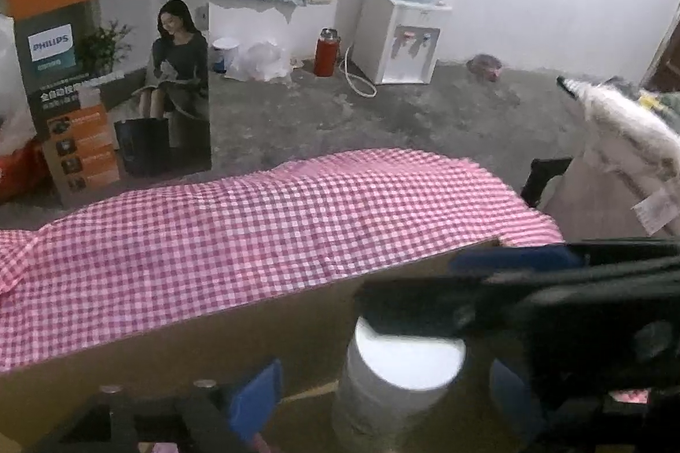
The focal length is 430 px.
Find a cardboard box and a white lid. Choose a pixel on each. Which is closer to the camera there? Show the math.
Cardboard box: at (30, 398), depth ≈ 15.3 cm
White lid: at (419, 364), depth ≈ 18.8 cm
Depths: 15.3 < 18.8
Closer to the camera: cardboard box
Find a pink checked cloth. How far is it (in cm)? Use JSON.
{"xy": [139, 260], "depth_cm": 30.3}
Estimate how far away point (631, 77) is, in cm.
245.5
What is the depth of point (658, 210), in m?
0.539
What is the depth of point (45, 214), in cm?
84.5
